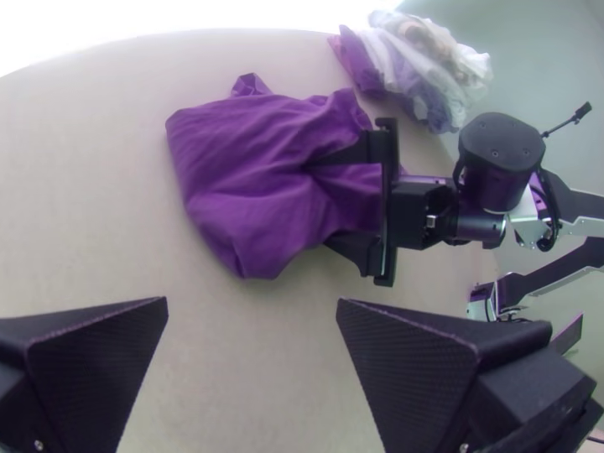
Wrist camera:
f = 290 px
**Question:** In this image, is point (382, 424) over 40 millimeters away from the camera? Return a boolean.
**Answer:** true

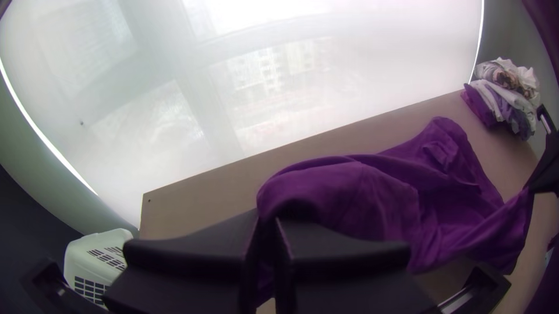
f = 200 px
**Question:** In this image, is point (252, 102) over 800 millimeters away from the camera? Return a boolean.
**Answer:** false

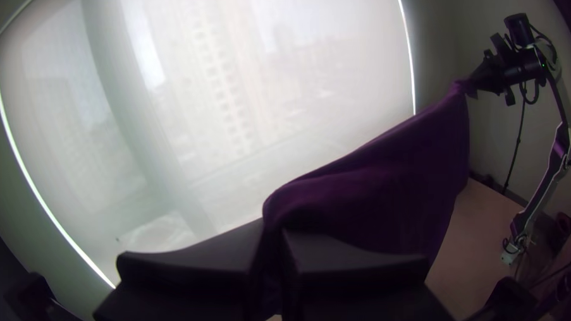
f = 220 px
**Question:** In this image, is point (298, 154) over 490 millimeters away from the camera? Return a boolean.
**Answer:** true

